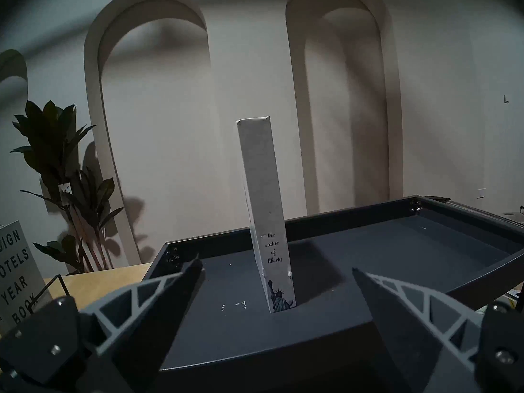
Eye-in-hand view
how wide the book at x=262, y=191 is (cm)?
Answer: ~4.3cm
